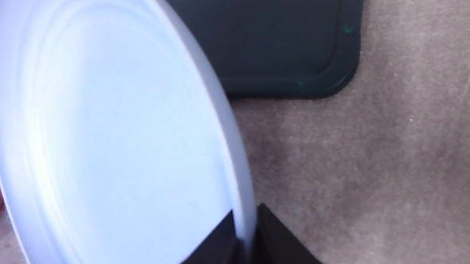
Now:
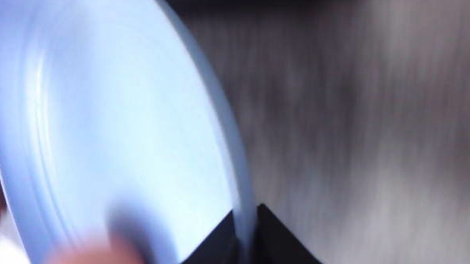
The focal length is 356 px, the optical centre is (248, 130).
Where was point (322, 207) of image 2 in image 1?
hidden
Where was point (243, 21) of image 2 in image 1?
hidden
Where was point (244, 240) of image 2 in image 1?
on the gripper
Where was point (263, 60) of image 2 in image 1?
hidden
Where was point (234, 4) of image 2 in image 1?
hidden
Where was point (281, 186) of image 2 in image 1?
hidden
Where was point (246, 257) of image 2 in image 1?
on the gripper
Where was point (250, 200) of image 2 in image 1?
moved
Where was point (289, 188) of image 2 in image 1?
hidden
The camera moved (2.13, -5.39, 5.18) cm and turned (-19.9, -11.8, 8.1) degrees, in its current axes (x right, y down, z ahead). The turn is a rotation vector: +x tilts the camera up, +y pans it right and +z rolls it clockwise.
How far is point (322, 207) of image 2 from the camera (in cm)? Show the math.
Same point in image 1: hidden, so can't triangulate
Depth: about 16.8 cm
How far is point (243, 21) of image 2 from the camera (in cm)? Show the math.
Same point in image 1: hidden, so can't triangulate
Depth: about 17.9 cm
